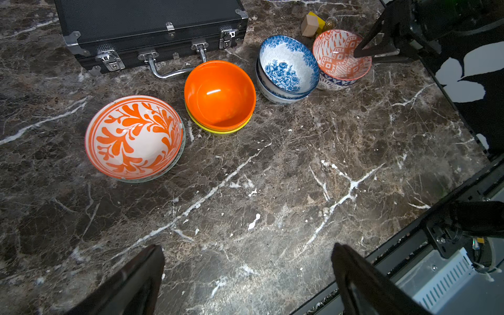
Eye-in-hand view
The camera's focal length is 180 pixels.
Operator: The grey-green bowl at (179, 156), the orange bowl at (219, 92): which is nearer to the fingertips?
a) the orange bowl
b) the grey-green bowl
Robot: b
Operator: The orange-leaf bowl at (134, 137), the yellow bowl at (217, 130): which is nearer to the fingertips?
a) the orange-leaf bowl
b) the yellow bowl
Robot: b
